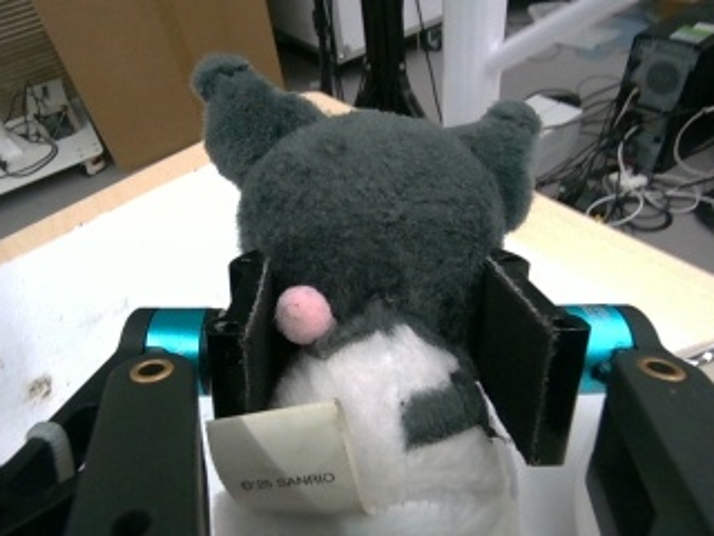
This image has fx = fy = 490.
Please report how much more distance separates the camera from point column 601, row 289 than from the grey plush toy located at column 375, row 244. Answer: About 26.0 centimetres further away.
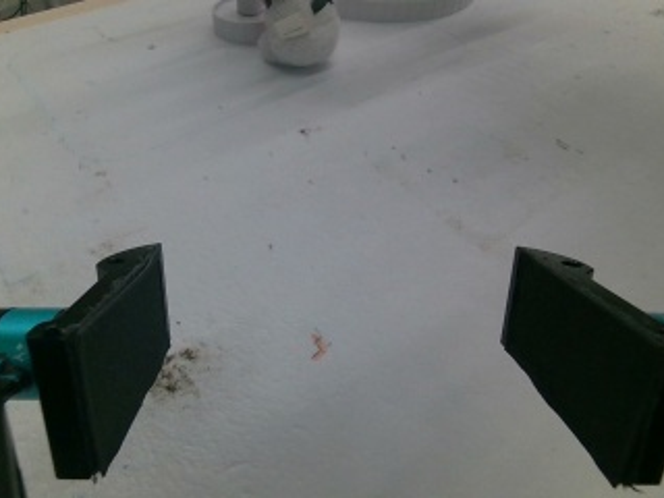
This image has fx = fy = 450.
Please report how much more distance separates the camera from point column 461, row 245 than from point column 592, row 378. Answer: About 13.4 centimetres further away.
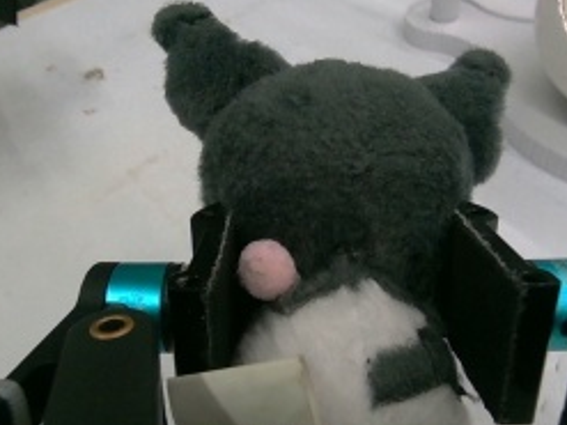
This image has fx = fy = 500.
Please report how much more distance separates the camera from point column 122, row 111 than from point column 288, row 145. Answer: About 30.0 centimetres further away.
